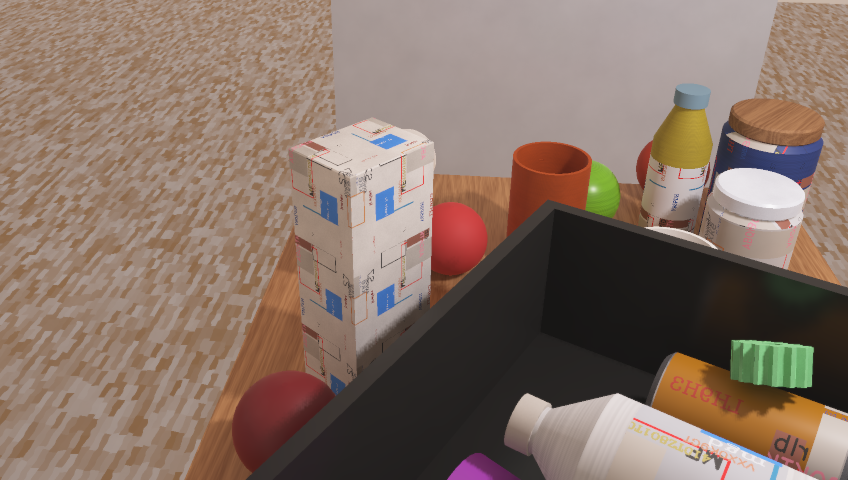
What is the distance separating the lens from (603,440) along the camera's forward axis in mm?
379

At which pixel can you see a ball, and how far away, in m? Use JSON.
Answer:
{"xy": [456, 238], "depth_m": 0.695}

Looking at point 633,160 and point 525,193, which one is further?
point 633,160

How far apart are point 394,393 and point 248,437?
0.101m

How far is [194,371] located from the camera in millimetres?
1845

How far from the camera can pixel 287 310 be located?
27.01 inches

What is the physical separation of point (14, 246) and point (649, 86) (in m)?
1.952

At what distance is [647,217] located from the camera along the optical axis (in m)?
0.759

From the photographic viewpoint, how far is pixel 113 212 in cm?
247.3

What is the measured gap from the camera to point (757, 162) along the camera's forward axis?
2.299 ft

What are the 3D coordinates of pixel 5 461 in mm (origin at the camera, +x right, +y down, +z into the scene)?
(-842, 446, 1603)

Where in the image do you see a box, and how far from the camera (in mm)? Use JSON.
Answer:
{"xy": [360, 243], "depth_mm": 504}

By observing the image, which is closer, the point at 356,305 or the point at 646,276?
the point at 356,305

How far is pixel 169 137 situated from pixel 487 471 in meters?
2.765

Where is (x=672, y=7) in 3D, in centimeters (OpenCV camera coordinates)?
(30.4, -28.4, 97.5)

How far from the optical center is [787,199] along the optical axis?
63.9 centimetres

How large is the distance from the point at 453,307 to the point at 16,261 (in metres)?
2.086

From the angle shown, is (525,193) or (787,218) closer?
(787,218)

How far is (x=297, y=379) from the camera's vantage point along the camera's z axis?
1.656 ft
